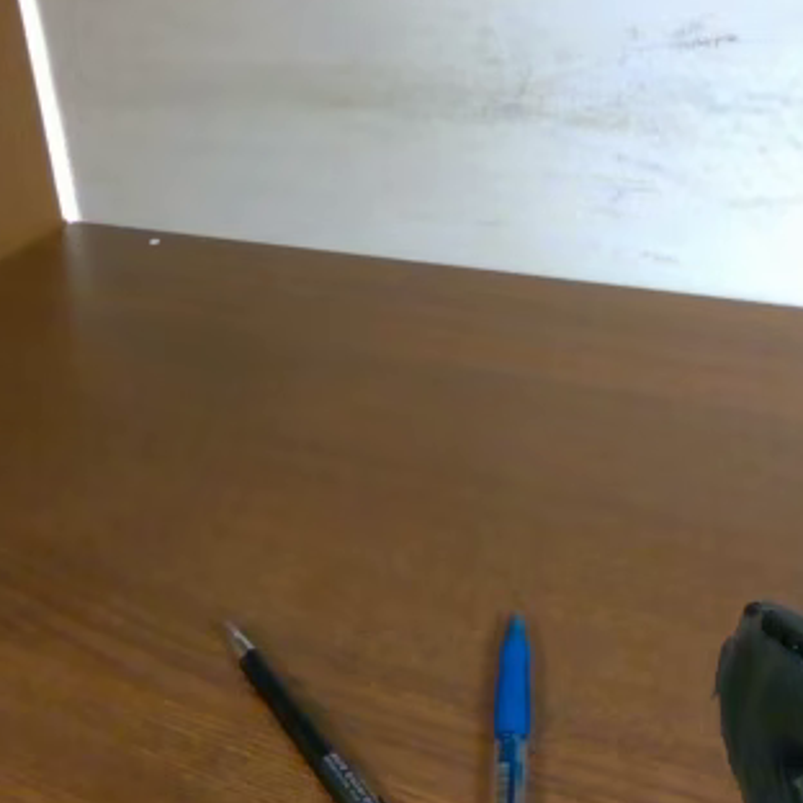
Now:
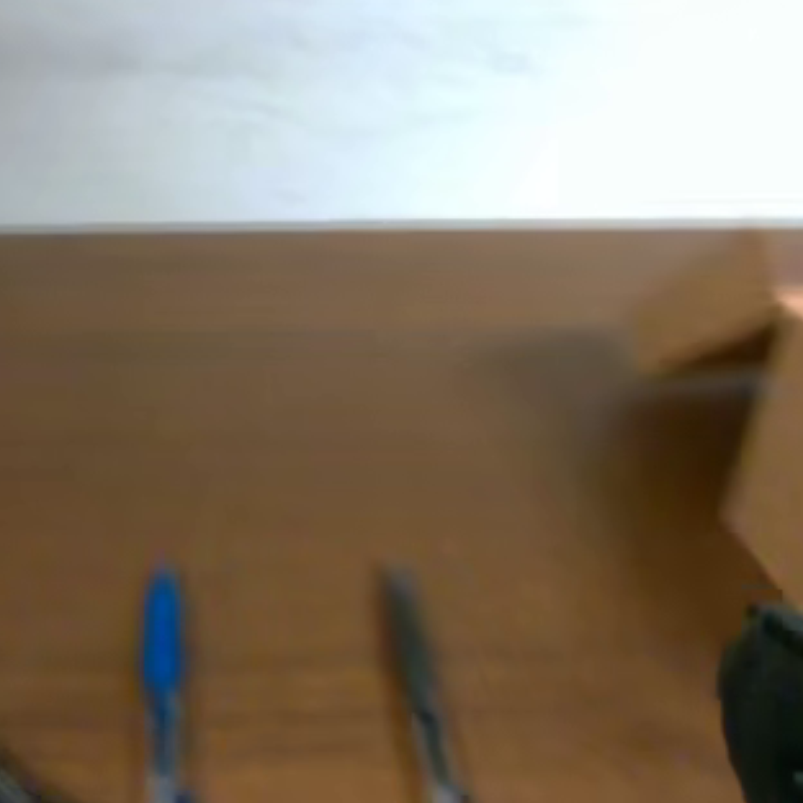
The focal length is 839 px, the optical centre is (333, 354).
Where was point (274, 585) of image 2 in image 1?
[628, 662]
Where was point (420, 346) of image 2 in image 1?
[801, 438]
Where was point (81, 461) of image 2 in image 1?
[434, 490]
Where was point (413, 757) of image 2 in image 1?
out of view
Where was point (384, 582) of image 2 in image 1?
hidden
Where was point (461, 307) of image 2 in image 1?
out of view
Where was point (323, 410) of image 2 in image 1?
[686, 487]
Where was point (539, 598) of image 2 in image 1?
out of view
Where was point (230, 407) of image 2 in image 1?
[585, 465]
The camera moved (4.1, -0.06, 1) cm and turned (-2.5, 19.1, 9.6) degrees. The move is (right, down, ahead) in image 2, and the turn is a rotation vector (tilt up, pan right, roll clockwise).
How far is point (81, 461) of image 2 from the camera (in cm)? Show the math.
Match in image 1: (434, 490)
Lens distortion: small
With the camera's turn undone = (434, 490) rotated by (2.5, -19.1, -9.6) degrees = (171, 459)
Disparity in x = 171 - 81 = 90 px
Pixels from centre = 171 - 333 = -162 px
Depth = (focal length * move right - pixels from centre * move ahead) / disparity = (839 * 4.1 - (-162) * 1) / 90 = (3439.9 - (-162)) / 90 = 3601.9 / 90 = 40.0 cm
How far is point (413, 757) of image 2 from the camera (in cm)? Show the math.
Match in image 1: out of view, so can't triangulate
Depth by eye ≈ 26.0 cm
